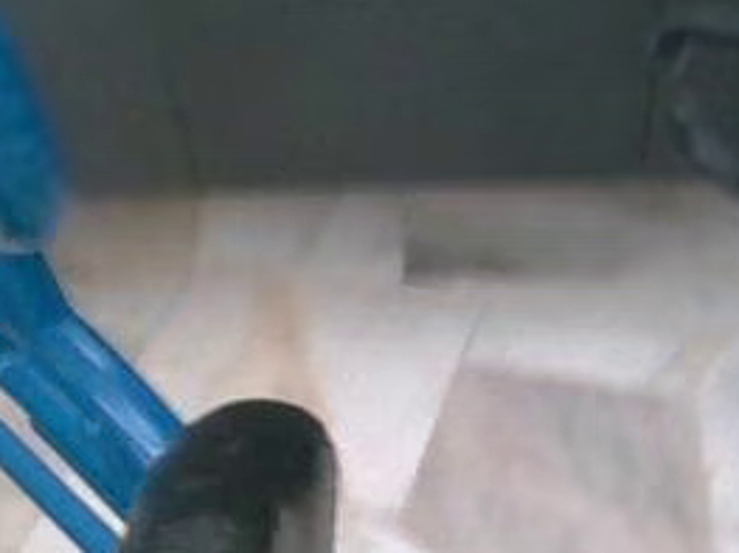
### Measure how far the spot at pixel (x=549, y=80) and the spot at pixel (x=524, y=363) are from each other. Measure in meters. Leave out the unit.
0.331

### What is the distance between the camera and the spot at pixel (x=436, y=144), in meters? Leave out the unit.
0.916

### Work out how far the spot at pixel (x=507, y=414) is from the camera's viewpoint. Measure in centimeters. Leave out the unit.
105.4

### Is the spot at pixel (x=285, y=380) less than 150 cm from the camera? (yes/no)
Yes

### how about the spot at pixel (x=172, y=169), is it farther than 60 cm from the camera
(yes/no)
Yes

